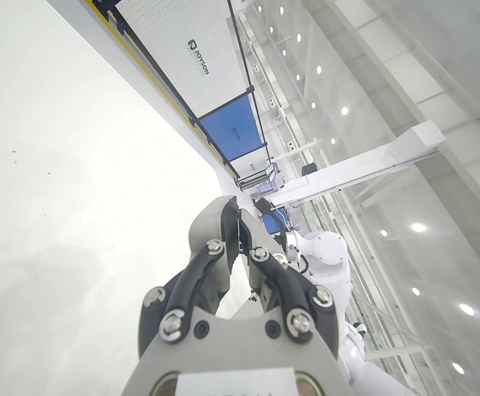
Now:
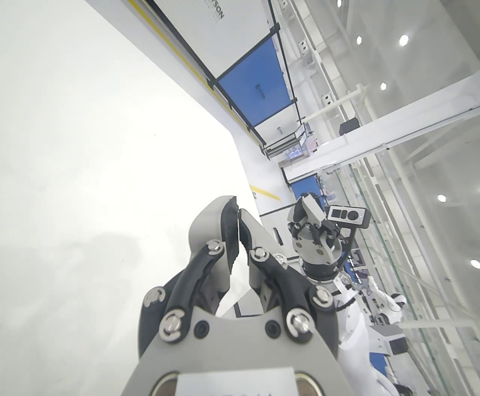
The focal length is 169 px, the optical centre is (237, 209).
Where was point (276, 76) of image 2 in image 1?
[250, 123]
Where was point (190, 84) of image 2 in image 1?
[174, 120]
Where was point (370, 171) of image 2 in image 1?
[328, 207]
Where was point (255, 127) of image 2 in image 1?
[231, 162]
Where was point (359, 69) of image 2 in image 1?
[314, 125]
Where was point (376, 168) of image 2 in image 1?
[332, 205]
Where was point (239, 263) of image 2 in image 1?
hidden
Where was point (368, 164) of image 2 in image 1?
[325, 201]
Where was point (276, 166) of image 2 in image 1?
[248, 197]
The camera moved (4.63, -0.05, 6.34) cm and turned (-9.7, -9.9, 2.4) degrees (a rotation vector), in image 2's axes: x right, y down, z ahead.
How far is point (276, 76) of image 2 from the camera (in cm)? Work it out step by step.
Match in image 1: (250, 123)
Lens distortion: small
With the camera's turn undone = (250, 123) rotated by (9.7, 9.9, -2.4) degrees = (279, 79)
Disparity in x = 279 − 276 = 3 px, too small to triangulate
Depth by eye ≈ 230.7 cm
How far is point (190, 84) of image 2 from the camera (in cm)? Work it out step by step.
Match in image 1: (174, 120)
Lens distortion: small
With the camera's turn undone = (174, 120) rotated by (9.7, 9.9, -2.4) degrees = (196, 88)
Disparity in x = 196 − 190 = 6 px, too small to triangulate
Depth by eye ≈ 178.1 cm
